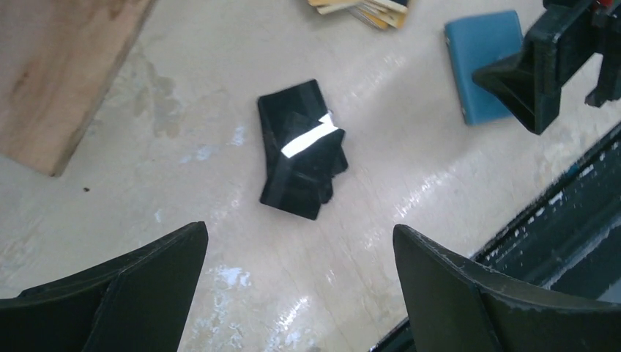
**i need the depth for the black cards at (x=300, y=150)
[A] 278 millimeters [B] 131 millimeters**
A

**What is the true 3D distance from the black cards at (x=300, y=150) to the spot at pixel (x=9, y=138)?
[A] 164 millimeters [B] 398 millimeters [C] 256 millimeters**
C

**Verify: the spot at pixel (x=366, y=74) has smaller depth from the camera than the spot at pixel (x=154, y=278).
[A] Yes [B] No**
B

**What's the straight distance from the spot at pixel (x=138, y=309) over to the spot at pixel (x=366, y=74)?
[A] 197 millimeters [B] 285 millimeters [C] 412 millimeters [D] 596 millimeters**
B

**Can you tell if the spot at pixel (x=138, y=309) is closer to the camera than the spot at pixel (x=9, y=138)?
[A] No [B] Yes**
B

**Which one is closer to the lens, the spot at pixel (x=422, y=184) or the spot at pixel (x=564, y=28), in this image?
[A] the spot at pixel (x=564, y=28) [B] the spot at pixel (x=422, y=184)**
A

